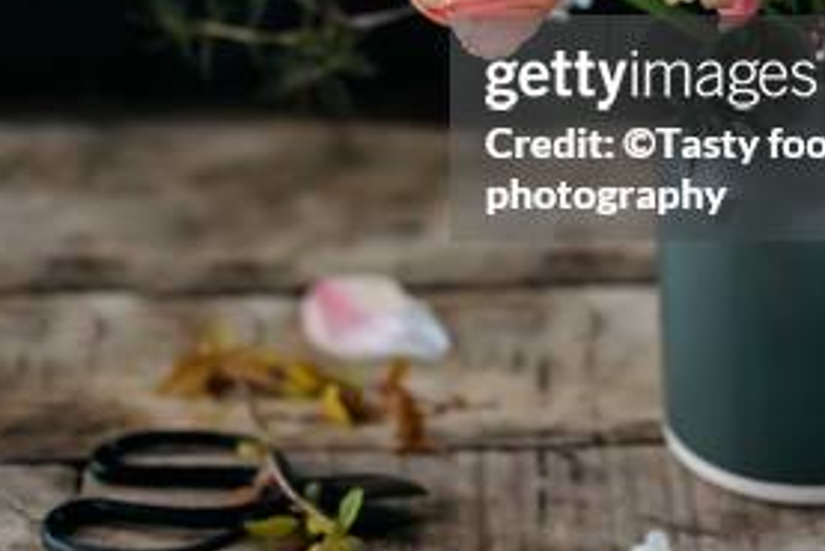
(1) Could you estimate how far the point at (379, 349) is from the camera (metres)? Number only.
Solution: 1.42
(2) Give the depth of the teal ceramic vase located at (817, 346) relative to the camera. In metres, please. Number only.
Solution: 1.29
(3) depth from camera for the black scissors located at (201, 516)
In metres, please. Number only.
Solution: 1.30
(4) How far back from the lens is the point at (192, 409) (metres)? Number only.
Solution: 1.39
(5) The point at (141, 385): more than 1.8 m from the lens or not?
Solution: No
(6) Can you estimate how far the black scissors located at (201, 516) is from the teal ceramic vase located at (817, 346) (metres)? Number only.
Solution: 0.21
